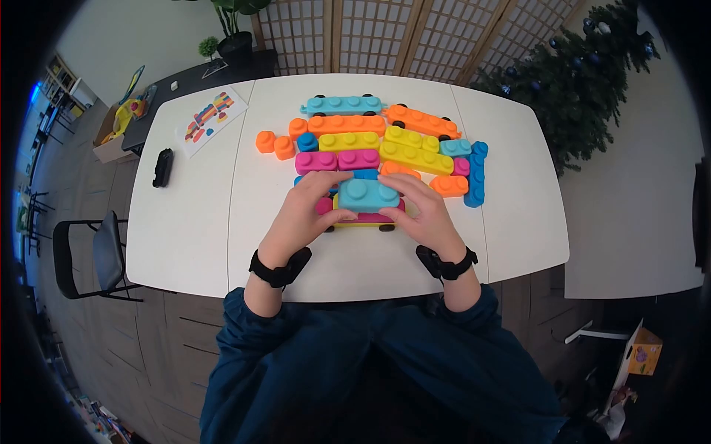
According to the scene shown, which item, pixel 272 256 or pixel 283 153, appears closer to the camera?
pixel 272 256

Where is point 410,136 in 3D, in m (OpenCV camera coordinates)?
(0.112, -0.181, 0.490)

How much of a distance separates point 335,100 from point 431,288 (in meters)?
0.480

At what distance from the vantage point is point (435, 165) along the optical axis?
0.484 metres

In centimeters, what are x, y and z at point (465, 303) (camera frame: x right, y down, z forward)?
(17.6, 14.9, 33.9)

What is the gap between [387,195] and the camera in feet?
1.068

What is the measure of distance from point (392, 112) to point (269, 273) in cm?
44.3

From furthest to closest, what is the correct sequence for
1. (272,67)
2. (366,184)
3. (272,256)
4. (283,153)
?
(272,67), (283,153), (366,184), (272,256)

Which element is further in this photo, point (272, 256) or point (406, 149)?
point (406, 149)

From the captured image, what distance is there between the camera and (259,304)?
0.963 feet

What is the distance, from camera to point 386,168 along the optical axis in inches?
18.50

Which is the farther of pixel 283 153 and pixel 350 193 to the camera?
pixel 283 153

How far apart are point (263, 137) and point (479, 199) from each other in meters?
0.511

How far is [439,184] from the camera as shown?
1.555 feet

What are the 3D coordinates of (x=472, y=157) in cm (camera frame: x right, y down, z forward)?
(27.3, -14.2, 50.1)

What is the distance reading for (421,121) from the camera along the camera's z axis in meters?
0.509

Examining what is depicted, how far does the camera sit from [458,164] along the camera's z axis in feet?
1.619

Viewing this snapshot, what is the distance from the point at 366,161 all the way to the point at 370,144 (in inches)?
1.66

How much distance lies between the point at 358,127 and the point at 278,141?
0.179 metres

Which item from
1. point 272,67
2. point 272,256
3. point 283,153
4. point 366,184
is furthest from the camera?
point 272,67

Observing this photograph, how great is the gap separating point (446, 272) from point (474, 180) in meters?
0.260

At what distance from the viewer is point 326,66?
1.063 meters

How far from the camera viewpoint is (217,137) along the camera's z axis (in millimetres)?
475
